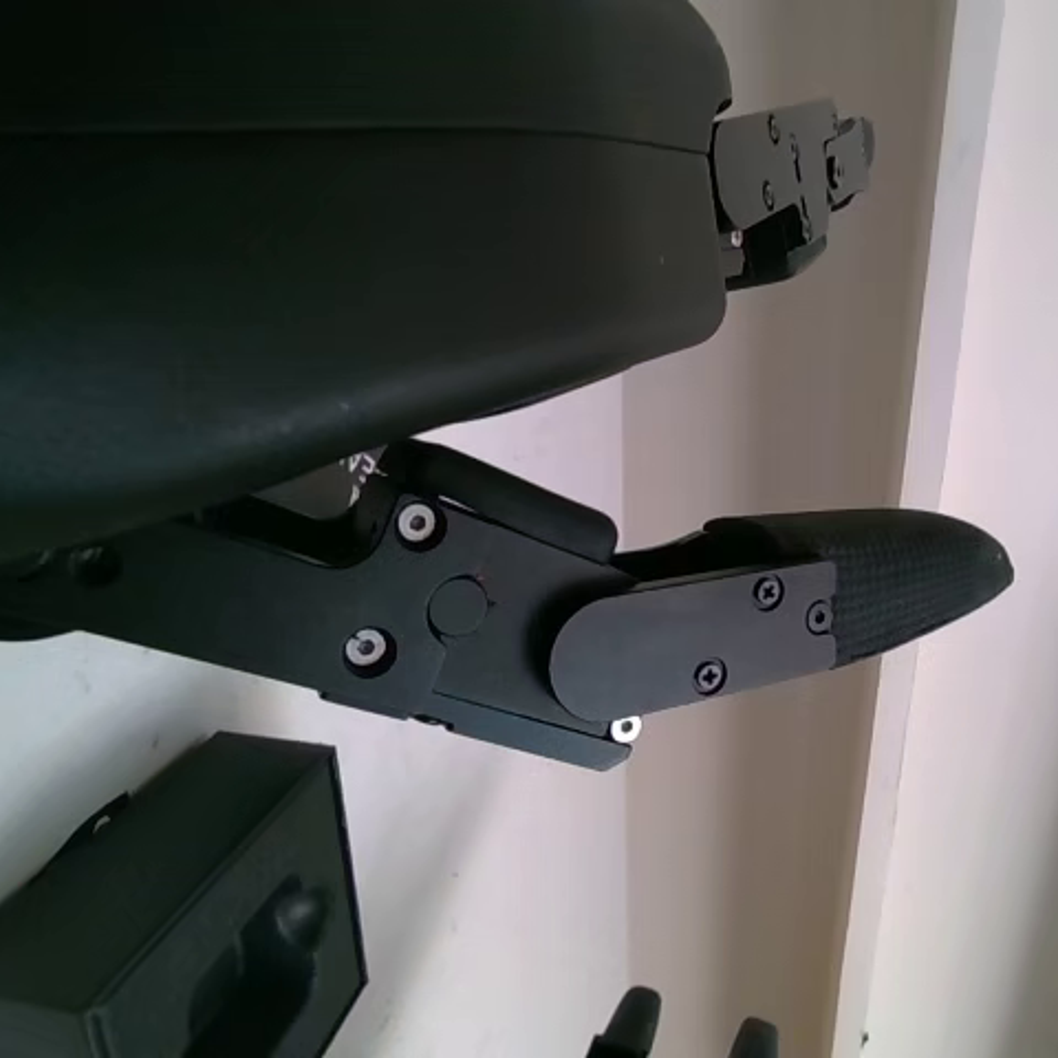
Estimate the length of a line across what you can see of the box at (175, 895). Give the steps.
Real span ≈ 8.0 cm
Endpoints: (9, 895), (355, 895)
Span in pixels = 355 − 9 = 346 px
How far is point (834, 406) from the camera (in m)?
0.611
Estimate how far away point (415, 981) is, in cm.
33.4
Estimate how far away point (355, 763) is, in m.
0.282
